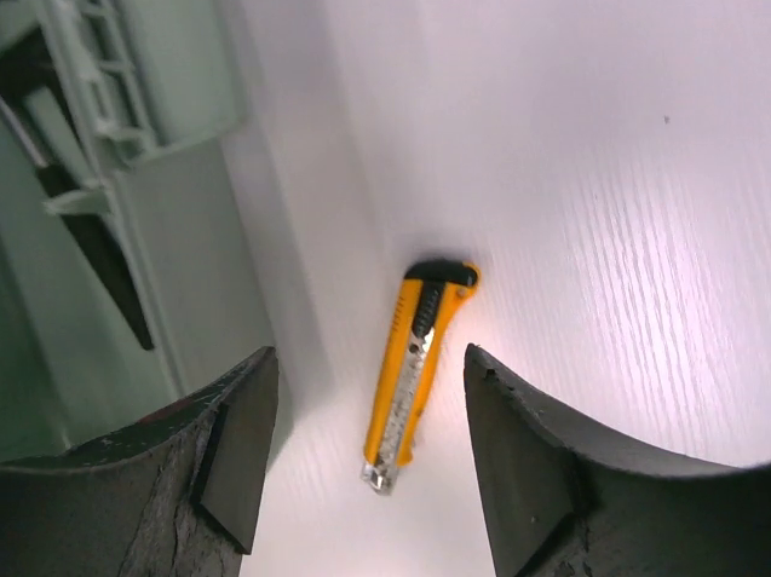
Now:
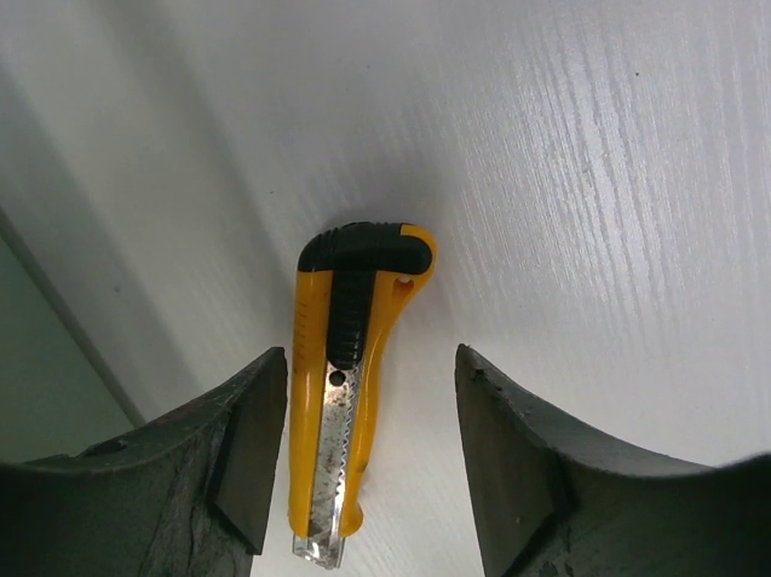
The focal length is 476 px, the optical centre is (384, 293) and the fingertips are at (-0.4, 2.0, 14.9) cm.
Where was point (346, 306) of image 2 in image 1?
[427, 302]
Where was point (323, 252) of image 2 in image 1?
[419, 270]
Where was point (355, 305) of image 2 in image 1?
[431, 302]
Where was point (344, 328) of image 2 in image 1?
[423, 315]
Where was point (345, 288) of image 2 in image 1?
[428, 291]
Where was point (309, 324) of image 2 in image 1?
[403, 311]
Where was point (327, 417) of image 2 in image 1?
[403, 375]
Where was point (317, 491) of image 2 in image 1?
[387, 430]
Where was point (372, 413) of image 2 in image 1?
[430, 376]
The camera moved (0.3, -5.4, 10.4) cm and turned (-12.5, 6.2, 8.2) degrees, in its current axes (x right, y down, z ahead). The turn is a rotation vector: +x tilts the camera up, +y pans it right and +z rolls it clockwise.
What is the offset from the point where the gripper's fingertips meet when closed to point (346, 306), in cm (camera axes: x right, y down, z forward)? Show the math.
Match in image 1: (427, 302)
Lens distortion: small
Corrected for the turn = (427, 302) rotated by (12.5, -6.2, -8.2) degrees = (369, 195)
Parallax in y = 195 - 306 = -111 px
Pixels from centre = 195 - 293 = -98 px
Depth = (focal length * move down - pixels from centre * move ahead) / parallax = (476 * (-5.4) - (-98) * 10.4) / (-111) = (-2570.4 - (-1019.2)) / (-111) = -1551.2 / (-111) = 14.0 cm
Right of the camera = (x - centre x) * depth / focal length = (346 - 384) * 14.0 / 476 = -1.1 cm
Down from the camera = (y - centre y) * depth / focal length = (306 - 293) * 14.0 / 476 = 0.4 cm
From the fingertips = (right, down, depth) - fingertips = (-1.1, 0.4, 14.0) - (-0.4, 2.0, 14.9) = (-0.7, -1.6, -0.9) cm
Between the fingers? maybe
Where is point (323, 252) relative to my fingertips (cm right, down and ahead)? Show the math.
Match in image 1: (419, 270)
Lens distortion: small
Corrected for the turn = (419, 270) rotated by (12.5, -6.2, -8.2) degrees = (356, 162)
Parallax in y = 162 - 252 = -90 px
Pixels from centre = 162 - 293 = -131 px
Depth = (focal length * move down - pixels from centre * move ahead) / parallax = (476 * (-5.4) - (-131) * 10.4) / (-90) = (-2570.4 - (-1362.4)) / (-90) = -1208 / (-90) = 13.4 cm
Right of the camera = (x - centre x) * depth / focal length = (323 - 384) * 13.4 / 476 = -1.7 cm
Down from the camera = (y - centre y) * depth / focal length = (252 - 293) * 13.4 / 476 = -1.2 cm
From the fingertips = (right, down, depth) - fingertips = (-1.7, -1.2, 13.4) - (-0.4, 2.0, 14.9) = (-1.3, -3.2, -1.5) cm
Between the fingers? no
